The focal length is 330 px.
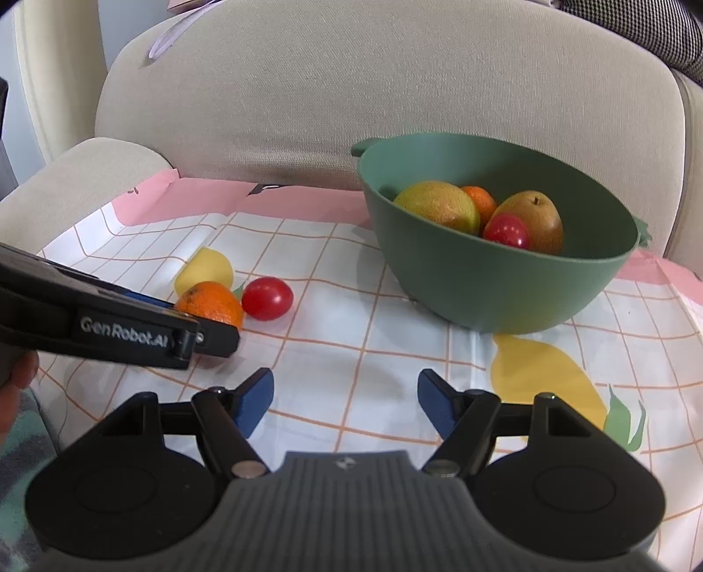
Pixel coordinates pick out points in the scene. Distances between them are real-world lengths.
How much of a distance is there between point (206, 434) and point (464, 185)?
0.284m

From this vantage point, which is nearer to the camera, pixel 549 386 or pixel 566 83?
pixel 549 386

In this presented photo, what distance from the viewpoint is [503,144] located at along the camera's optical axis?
250mm

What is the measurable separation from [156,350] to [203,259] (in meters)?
0.155

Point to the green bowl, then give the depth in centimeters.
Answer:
(462, 282), 15.3 centimeters

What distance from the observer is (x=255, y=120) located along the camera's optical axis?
14.09 inches

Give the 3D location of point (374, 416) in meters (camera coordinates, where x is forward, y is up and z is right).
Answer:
(0.159, -0.061, 0.013)

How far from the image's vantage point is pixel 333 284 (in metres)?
0.225

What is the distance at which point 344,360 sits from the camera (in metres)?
0.184

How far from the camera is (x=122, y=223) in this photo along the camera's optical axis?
0.335 metres

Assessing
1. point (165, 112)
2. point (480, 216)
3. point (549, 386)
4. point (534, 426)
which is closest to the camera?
point (534, 426)

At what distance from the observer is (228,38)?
0.317 metres

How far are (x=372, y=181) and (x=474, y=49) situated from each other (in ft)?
0.757

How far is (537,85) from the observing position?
0.855 feet

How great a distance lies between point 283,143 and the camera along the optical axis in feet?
1.193

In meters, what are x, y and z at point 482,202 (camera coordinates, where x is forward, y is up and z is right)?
(0.236, 0.074, 0.105)

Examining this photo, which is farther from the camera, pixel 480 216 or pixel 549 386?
pixel 480 216

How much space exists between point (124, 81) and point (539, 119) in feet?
2.032
